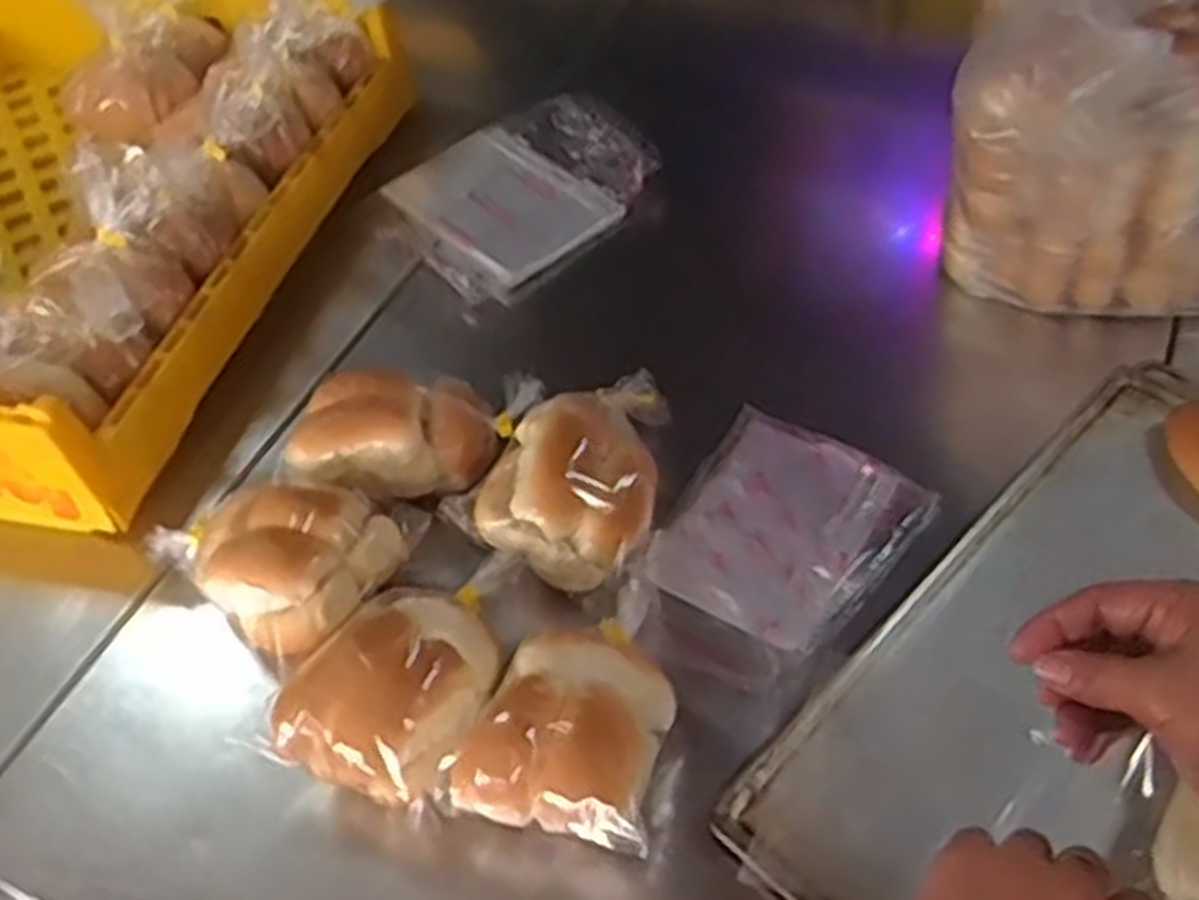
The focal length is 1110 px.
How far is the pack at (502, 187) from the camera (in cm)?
100.4
